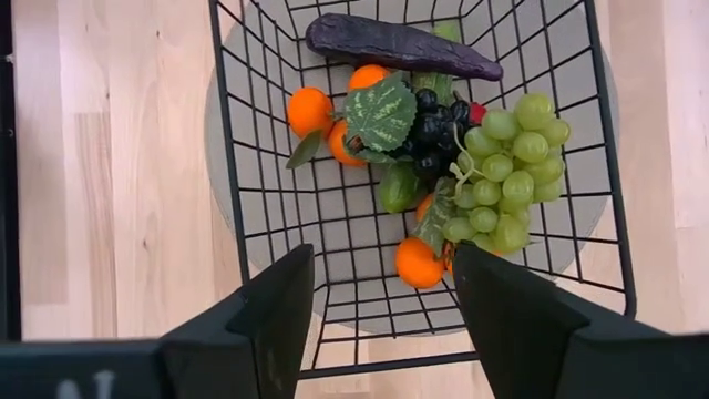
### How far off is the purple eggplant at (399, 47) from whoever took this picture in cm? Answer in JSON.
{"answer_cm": 28.8}

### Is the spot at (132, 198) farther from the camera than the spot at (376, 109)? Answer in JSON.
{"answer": true}

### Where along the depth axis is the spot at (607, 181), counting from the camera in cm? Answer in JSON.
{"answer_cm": 32.3}

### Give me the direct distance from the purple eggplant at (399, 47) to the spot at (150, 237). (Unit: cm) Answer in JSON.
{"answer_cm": 28.4}

